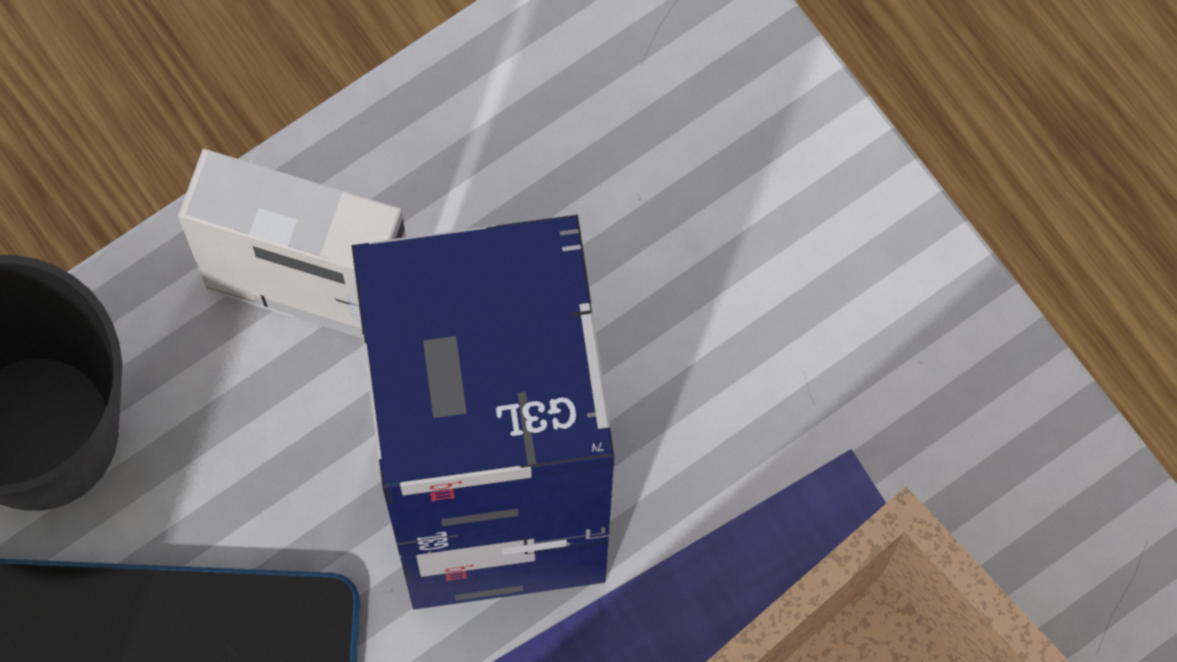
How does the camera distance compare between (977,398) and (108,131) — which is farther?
(108,131)

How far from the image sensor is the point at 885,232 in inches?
44.14

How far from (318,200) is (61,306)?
3.98 inches

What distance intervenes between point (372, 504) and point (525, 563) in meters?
0.09

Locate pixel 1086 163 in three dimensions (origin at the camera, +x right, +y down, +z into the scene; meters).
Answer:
(0.327, -0.110, 1.995)

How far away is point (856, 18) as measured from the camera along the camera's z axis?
2.02 meters

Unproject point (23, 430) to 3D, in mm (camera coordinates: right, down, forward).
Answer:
(-203, 36, 1094)

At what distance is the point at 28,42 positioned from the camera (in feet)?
6.60

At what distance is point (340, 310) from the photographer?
107.9 cm

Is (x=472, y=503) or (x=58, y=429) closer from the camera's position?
(x=472, y=503)

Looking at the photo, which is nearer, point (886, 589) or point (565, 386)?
point (565, 386)

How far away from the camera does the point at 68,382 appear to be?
3.604 feet

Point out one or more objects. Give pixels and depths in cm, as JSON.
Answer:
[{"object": "box", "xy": [281, 239], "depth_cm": 102.5}]

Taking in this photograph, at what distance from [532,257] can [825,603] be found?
177 millimetres

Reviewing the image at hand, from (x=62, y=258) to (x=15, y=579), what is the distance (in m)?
0.92

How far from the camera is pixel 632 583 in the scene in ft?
3.56

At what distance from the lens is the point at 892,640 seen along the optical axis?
1.08 metres

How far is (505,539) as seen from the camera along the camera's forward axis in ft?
3.24
